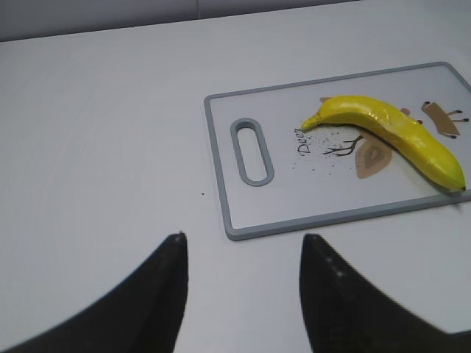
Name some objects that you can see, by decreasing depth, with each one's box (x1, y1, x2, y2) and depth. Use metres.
1. yellow banana: [302, 96, 466, 190], 0.404 m
2. white cutting board: [205, 63, 471, 240], 0.402 m

